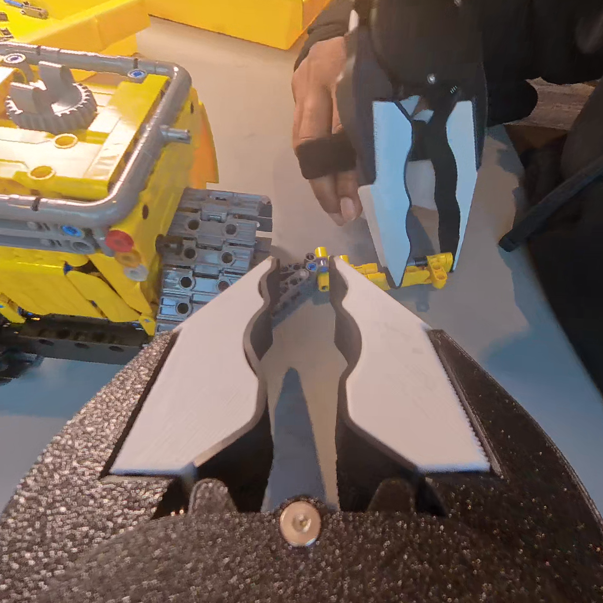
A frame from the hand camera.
Guess how far the spot at 107,97 is from the lens. Give it in cm. Reply in plain English. 14.9 centimetres or so.
What's the straight distance from the spot at 107,97 over to the spot at 522,155? Give it in cm. Reply in plain English. Close to 35.7 centimetres.
Give me the range from the camera to the spot at 25,58. Give it in cm. Reply in plain English. Somewhere near 15.3 centimetres.
